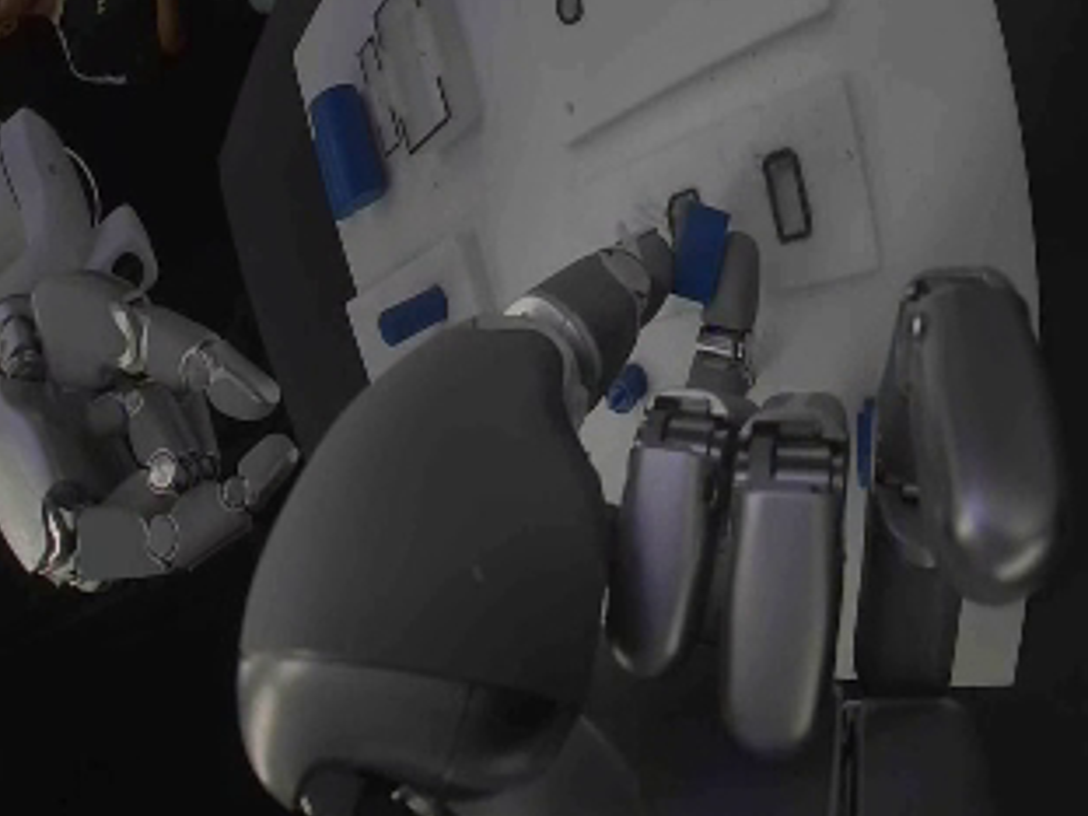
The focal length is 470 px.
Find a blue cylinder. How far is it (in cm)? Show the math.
Pixel: (348, 155)
Edge pixels: (333, 90), (362, 209)
Apparent size = sqrt((362 - 333)^2 + (209 - 90)^2) = 122 px
Actual size: about 6.0 cm
Distance from the camera = focal length * actual size / apparent size = 470 * 6.0 / 122 = 23.1 cm
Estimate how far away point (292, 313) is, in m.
0.43
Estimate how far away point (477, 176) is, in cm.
22.5
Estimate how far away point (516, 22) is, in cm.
18.6
